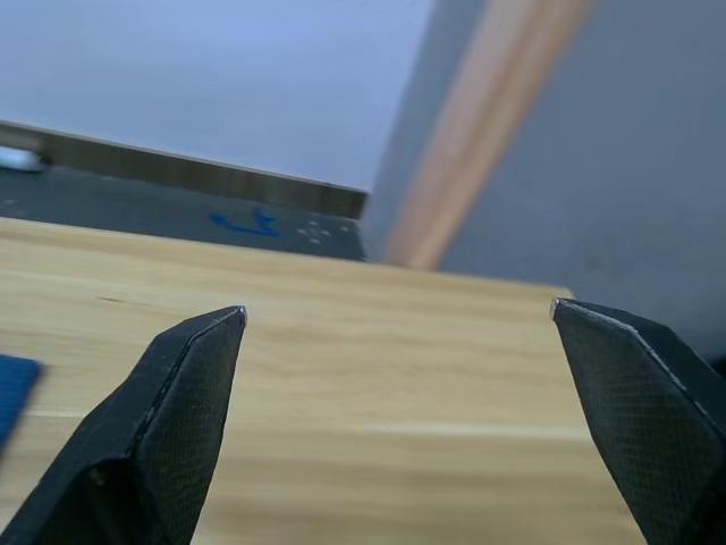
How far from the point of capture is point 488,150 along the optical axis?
0.255 meters

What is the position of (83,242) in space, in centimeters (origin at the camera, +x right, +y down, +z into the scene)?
(-13.4, -1.3, 21.2)

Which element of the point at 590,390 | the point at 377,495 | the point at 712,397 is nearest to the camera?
the point at 712,397

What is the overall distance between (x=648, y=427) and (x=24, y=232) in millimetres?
252

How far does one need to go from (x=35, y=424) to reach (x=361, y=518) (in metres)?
0.123

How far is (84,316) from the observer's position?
18.9cm

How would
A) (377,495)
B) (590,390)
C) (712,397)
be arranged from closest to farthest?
1. (712,397)
2. (590,390)
3. (377,495)

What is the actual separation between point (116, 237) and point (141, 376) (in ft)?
0.580

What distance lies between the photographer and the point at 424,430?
19.1cm

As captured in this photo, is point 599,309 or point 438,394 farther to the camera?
point 438,394

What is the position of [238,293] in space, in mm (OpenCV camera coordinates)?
(-59, 12, 214)

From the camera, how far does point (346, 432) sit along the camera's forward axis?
0.597ft

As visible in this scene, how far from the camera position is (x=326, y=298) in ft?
0.740

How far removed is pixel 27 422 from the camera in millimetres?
157

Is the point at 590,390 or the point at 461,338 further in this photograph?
the point at 461,338

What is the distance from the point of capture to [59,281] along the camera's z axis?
196 millimetres

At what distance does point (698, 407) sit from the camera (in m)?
0.061

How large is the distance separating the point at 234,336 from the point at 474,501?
0.439 feet

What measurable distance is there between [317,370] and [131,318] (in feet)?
0.278

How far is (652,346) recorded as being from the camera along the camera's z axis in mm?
71

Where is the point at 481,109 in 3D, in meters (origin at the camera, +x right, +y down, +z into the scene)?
(0.058, -0.076, 0.211)

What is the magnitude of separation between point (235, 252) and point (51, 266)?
0.082 meters

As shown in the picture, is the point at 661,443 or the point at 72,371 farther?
the point at 72,371
